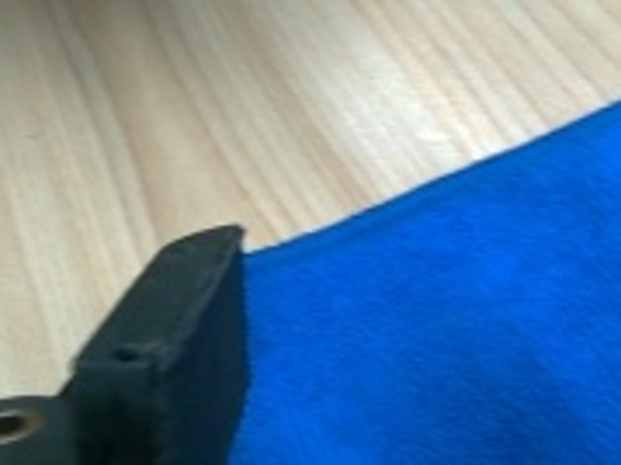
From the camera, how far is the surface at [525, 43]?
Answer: 0.183 metres
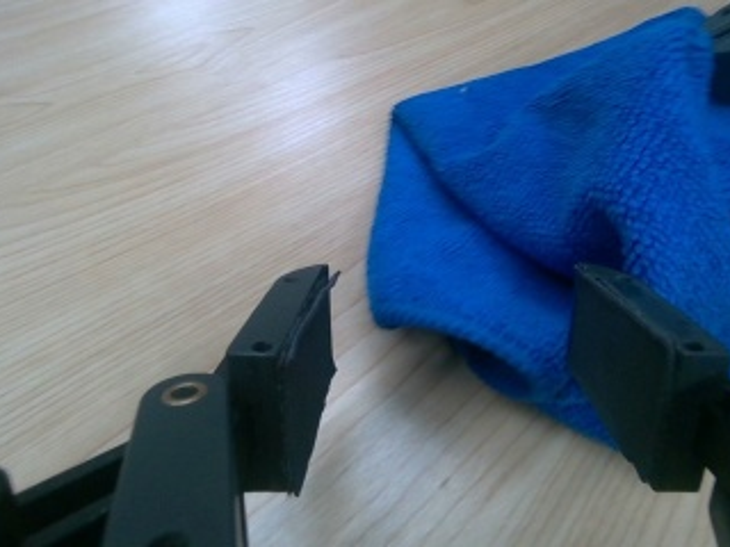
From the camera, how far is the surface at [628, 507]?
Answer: 0.116 metres
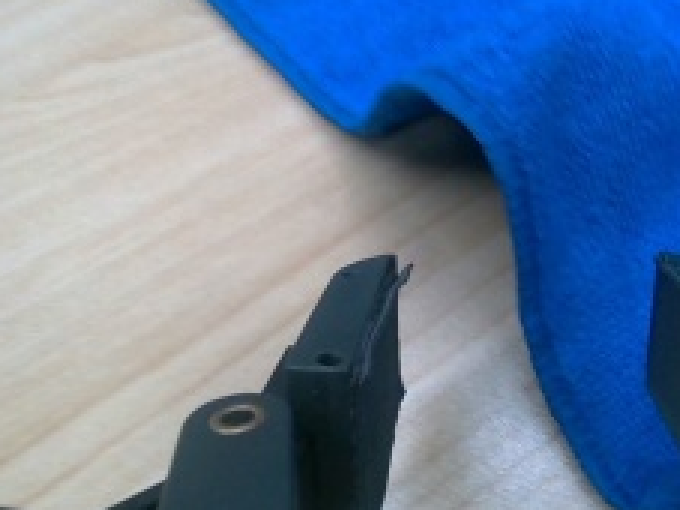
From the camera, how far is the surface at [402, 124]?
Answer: 0.159 metres
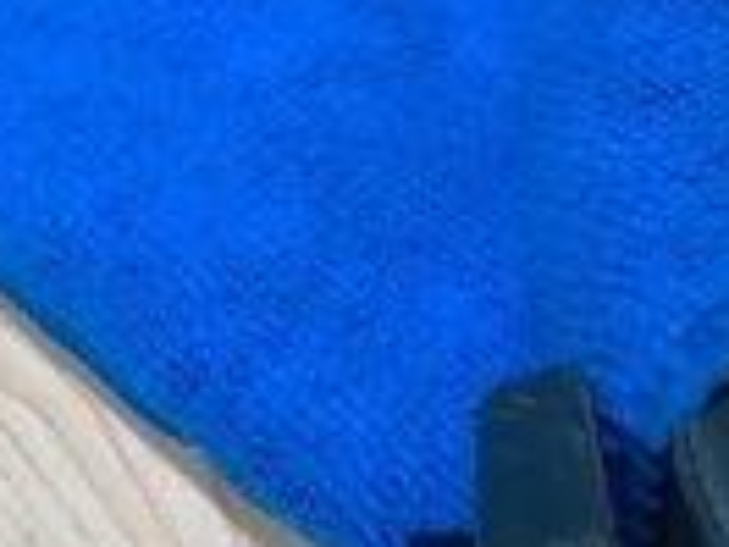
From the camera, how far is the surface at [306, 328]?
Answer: 0.155 metres
